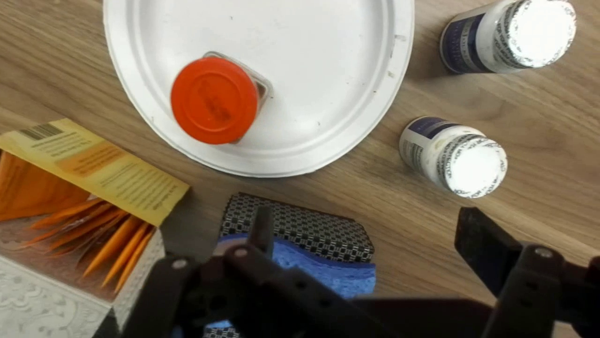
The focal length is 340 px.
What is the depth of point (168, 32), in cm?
26.0
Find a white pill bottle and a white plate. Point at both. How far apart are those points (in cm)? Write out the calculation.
White pill bottle: at (511, 36), depth ≈ 19.4 cm
White plate: at (326, 46), depth ≈ 26.9 cm
Offset across the image ≈ 10.2 cm
Depth offset = 26.9 − 19.4 = 7.5 cm
Straight-line distance = √(offset across the image² + depth offset²) = √(10.2² + 7.5²) = 12.7 cm
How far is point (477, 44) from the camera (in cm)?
22.0
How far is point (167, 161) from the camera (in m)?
0.290
